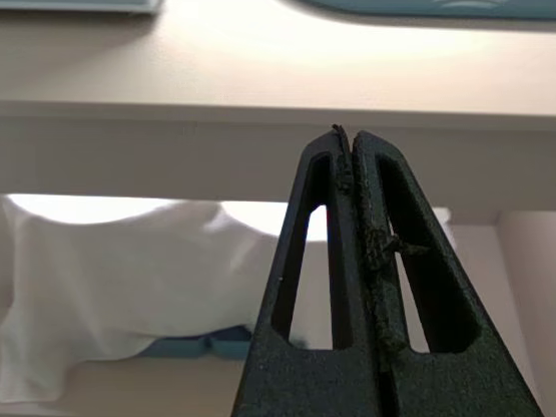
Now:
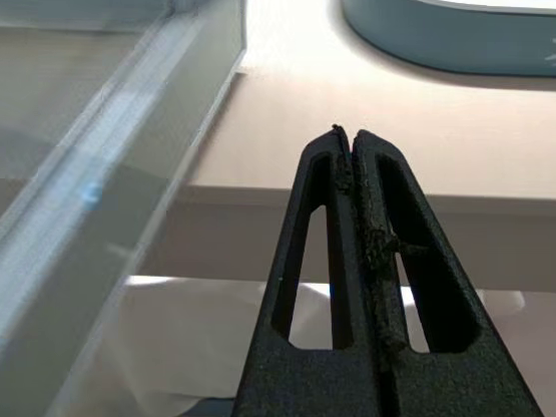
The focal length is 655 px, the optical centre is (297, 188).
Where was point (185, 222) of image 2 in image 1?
[114, 139]
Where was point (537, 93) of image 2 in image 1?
[430, 30]
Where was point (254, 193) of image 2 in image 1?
[171, 111]
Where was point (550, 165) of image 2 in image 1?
[431, 86]
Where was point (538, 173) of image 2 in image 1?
[420, 92]
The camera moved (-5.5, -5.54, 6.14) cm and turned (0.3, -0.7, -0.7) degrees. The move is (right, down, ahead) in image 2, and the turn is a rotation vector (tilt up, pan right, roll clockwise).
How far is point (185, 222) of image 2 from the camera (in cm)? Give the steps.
Same point in image 1: (114, 139)
Lens distortion: small
Corrected for the turn = (114, 139) rotated by (-0.3, 0.7, 0.7) degrees = (123, 140)
Parallax in y = 140 - 222 = -82 px
Pixels from centre = 140 - 188 = -48 px
Depth = (focal length * move down - pixels from centre * move ahead) / parallax = (655 * (-5.54) - (-48) * 6.14) / (-82) = (-3628.7 - (-294.72)) / (-82) = -3333.98 / (-82) = 40.7 cm
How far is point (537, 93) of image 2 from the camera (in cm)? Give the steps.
Same point in image 1: (430, 30)
Lens distortion: small
Corrected for the turn = (430, 30) rotated by (-0.3, 0.7, 0.7) degrees = (440, 35)
Parallax in x = 440 - 537 = -97 px
Pixels from centre = 440 - 297 = 143 px
Depth = (focal length * move right - pixels from centre * move ahead) / parallax = (655 * (-5.5) - 143 * 6.14) / (-97) = (-3602.5 - 878.02) / (-97) = -4480.52 / (-97) = 46.2 cm
